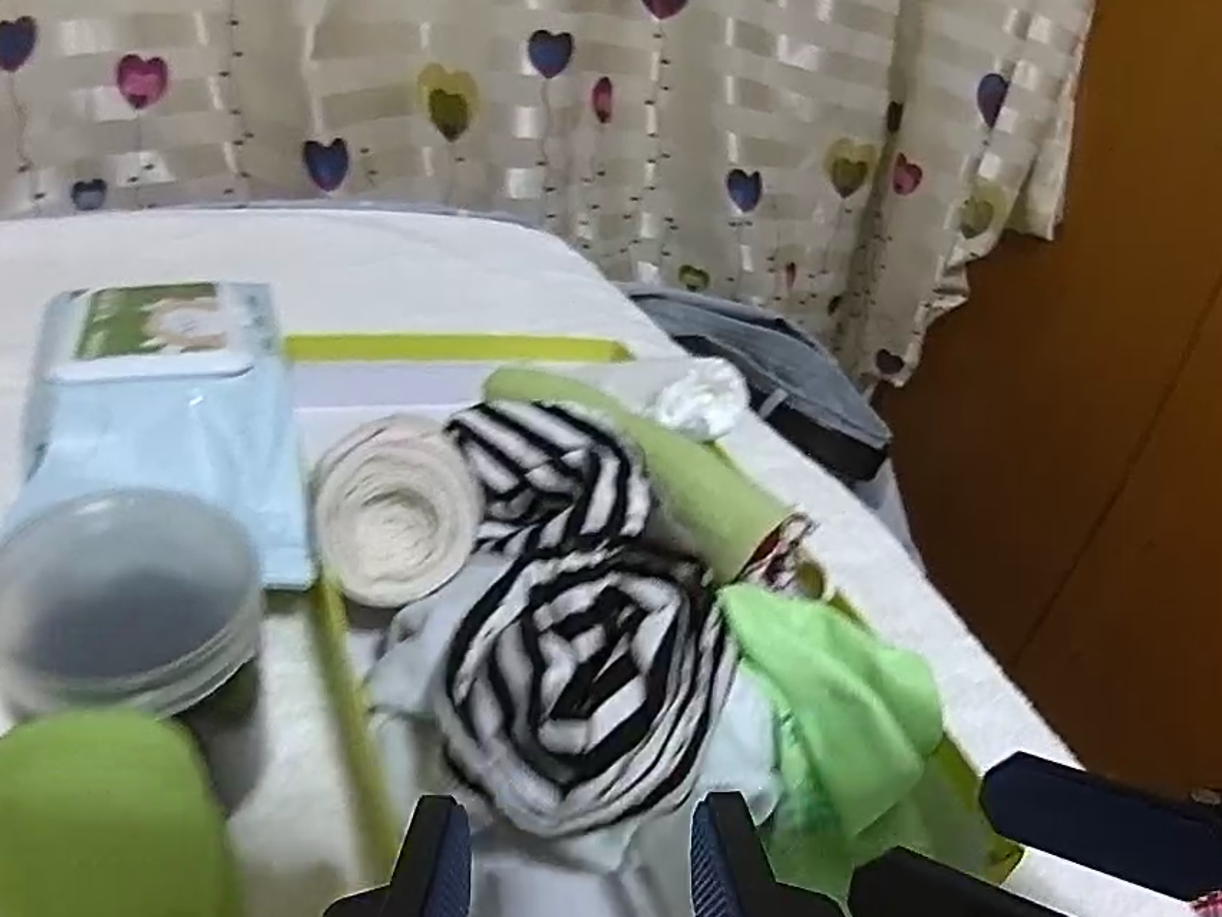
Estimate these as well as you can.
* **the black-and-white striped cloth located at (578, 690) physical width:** 3in.
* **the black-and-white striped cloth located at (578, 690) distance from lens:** 7in.
